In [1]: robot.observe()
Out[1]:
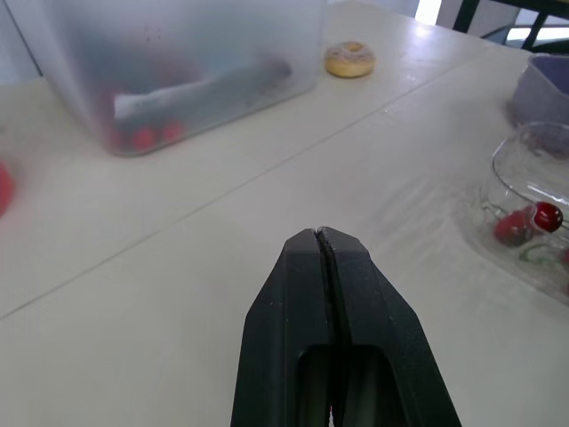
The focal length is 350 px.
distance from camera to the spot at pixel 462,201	36 centimeters
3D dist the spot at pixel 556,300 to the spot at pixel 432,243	10 centimeters
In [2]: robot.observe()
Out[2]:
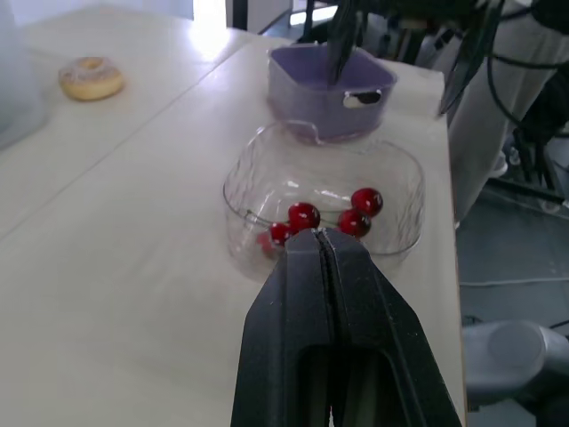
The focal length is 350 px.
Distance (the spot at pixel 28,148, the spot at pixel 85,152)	6 centimeters
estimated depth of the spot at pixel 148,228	32 centimeters
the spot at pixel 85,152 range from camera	40 centimeters
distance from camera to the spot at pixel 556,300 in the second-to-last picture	28 centimeters
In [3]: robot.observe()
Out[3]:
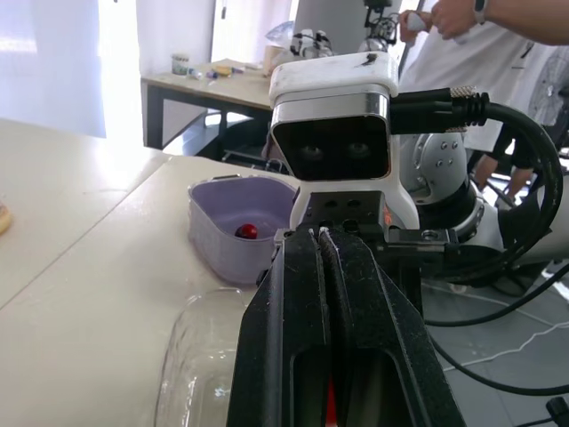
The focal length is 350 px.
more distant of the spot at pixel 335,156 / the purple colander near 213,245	the purple colander near 213,245
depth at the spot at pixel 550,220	14 centimeters
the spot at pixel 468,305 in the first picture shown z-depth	28 centimeters
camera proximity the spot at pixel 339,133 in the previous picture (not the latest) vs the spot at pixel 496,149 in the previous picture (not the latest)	the spot at pixel 339,133 in the previous picture (not the latest)
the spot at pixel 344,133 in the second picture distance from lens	45 centimeters
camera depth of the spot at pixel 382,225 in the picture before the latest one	35 centimeters
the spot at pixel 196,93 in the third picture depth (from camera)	121 centimeters
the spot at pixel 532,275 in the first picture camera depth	30 centimeters
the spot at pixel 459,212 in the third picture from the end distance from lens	35 centimeters
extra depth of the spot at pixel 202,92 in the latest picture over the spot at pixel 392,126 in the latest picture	108 centimeters
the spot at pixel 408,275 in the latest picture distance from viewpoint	14 centimeters
